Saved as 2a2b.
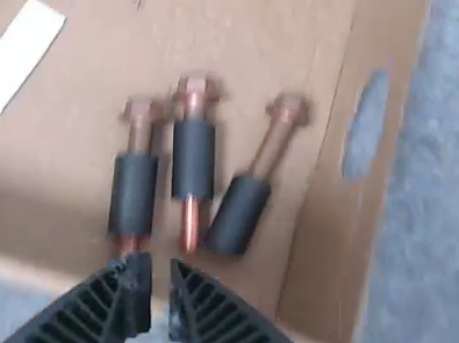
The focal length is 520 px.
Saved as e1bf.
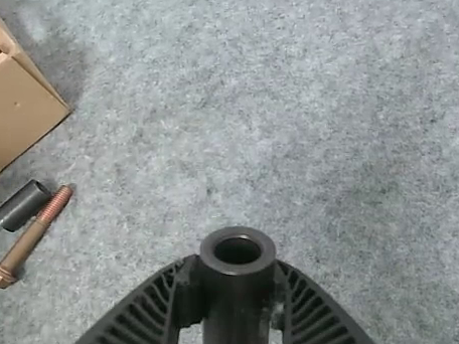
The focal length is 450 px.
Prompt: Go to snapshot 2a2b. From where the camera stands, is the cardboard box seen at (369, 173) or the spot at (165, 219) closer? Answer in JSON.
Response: {"value": "cardboard box seen at (369, 173)"}

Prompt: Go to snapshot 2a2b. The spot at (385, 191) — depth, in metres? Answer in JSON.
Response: {"value_m": 0.182}

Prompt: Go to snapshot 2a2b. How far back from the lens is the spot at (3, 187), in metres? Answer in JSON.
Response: {"value_m": 0.214}

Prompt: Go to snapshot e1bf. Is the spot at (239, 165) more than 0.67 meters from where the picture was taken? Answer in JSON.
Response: {"value": false}

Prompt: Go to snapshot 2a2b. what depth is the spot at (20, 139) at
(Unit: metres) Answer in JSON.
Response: {"value_m": 0.218}

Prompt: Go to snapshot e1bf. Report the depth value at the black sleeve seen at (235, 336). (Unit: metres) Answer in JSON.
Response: {"value_m": 0.120}

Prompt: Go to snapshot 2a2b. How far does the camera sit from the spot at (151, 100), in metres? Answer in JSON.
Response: {"value_m": 0.219}

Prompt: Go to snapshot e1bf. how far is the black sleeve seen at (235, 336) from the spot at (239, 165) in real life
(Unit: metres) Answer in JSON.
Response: {"value_m": 0.184}

